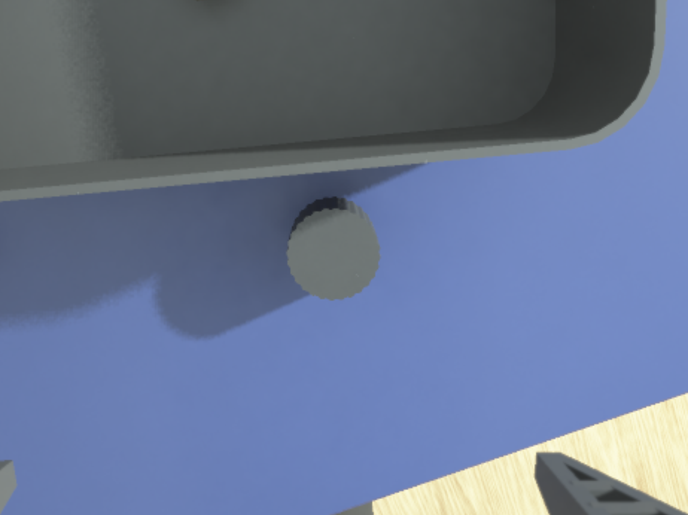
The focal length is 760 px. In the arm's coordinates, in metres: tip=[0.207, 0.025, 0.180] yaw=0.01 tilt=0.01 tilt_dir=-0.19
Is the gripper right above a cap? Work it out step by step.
Cap: at (332, 249)
Spot straight below the gripper: (300, 275)
Gap right in the picture ≈ 0.011 m
Gap up in the picture ≈ 0.015 m
Picture right, in the arm's axes = (cos(yaw), sin(yaw)) = (cos(0.01), sin(0.01)) = (1.000, 0.010)
Picture up, in the arm's axes = (-sin(yaw), cos(yaw)) = (-0.010, 1.000)
Move = gap right · picture right + gap up · picture up = 0.011 · (1.000, 0.010) + 0.015 · (-0.010, 1.000) = (0.011, 0.015) m
Target = tip + move = (0.207, 0.025) + (0.011, 0.015) = (0.218, 0.040) m
Distance to move = √(0.011² + 0.015²) = 0.019 m
Lined up (within 0.02 m)? 0.019 < 0.02, so yes
